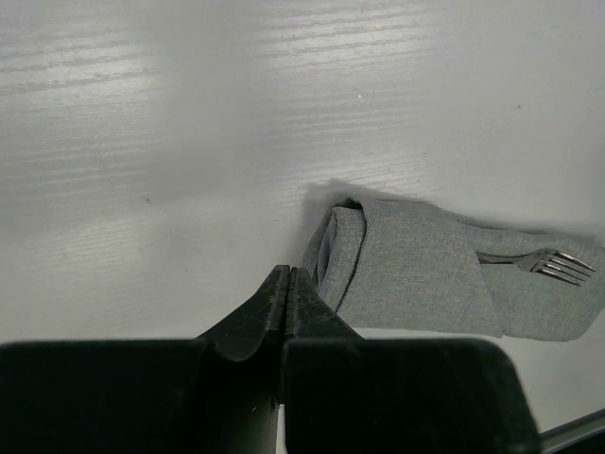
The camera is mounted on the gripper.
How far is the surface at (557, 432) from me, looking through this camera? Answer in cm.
It's about 42 centimeters away.
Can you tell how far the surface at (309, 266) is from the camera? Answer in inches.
Estimated at 9 inches.
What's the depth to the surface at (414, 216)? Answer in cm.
It's about 21 centimeters away.
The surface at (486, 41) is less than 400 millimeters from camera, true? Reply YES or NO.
YES
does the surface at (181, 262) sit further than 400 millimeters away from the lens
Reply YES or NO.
NO
